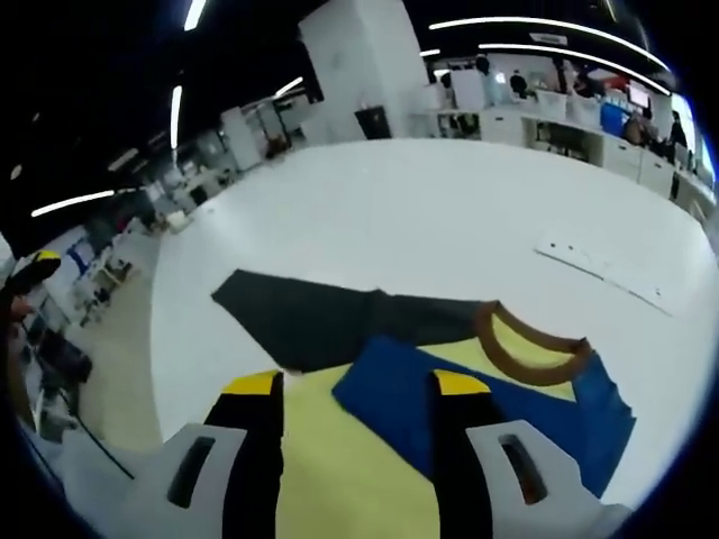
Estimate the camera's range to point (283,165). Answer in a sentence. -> It's roughly 128.3 centimetres from the lens.
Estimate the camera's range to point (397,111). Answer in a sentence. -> It's roughly 219.8 centimetres from the lens.
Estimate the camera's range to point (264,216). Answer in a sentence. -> It's roughly 67.1 centimetres from the lens.
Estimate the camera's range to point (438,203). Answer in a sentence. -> It's roughly 44.2 centimetres from the lens.
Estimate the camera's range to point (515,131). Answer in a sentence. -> It's roughly 142.8 centimetres from the lens.
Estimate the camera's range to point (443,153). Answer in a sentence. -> It's roughly 69.6 centimetres from the lens.
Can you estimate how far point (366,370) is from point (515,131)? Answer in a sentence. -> That's roughly 221.0 centimetres.
